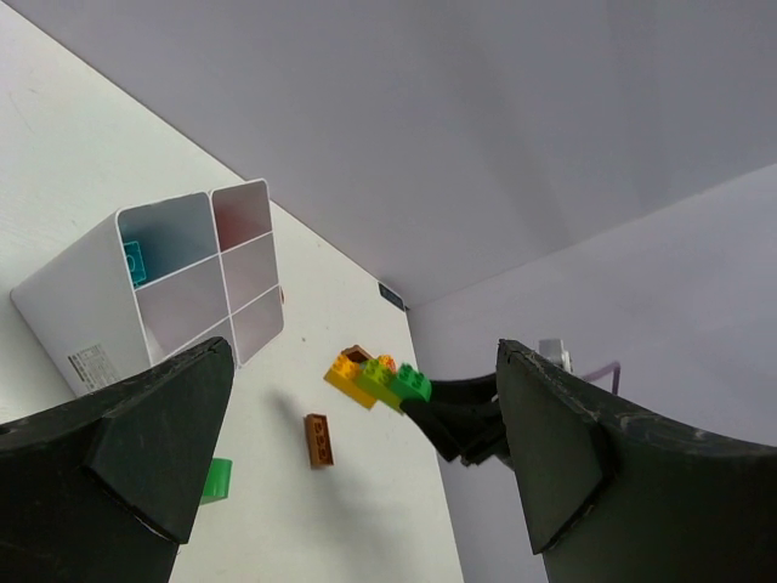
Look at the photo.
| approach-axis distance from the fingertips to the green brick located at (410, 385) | 166 mm |
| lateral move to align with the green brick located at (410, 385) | 38 mm to the right |
